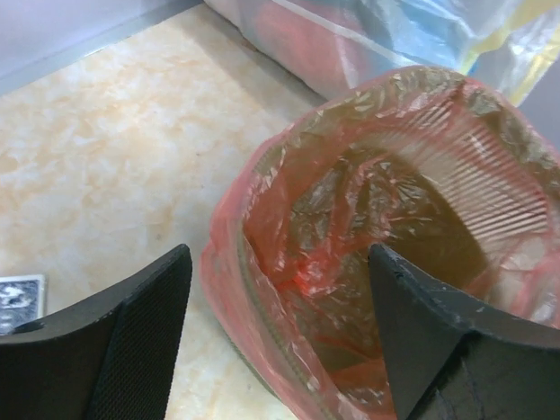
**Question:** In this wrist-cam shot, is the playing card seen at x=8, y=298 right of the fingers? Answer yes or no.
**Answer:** No.

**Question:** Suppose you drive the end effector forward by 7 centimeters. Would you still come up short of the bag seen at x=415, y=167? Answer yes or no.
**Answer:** Yes.

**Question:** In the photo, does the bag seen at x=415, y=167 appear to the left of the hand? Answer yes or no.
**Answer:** No.

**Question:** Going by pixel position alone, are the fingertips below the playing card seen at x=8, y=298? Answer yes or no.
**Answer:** No.

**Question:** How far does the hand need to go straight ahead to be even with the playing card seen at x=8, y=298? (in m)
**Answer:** Close to 0.102 meters.

